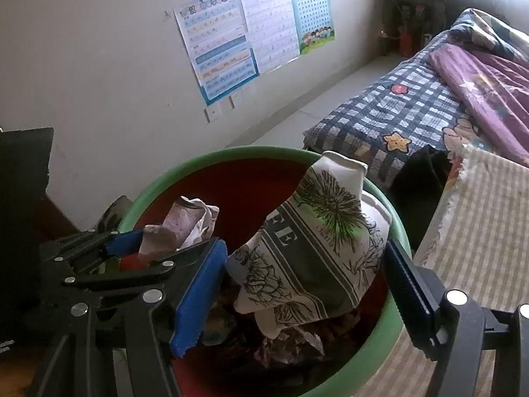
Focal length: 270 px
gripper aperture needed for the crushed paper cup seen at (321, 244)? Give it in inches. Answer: 2.0 inches.
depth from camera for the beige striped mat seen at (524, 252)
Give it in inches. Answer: 7.5 inches.
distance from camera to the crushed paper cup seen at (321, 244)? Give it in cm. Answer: 10.5 centimeters.
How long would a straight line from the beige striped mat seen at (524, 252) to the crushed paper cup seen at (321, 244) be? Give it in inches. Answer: 9.0 inches.
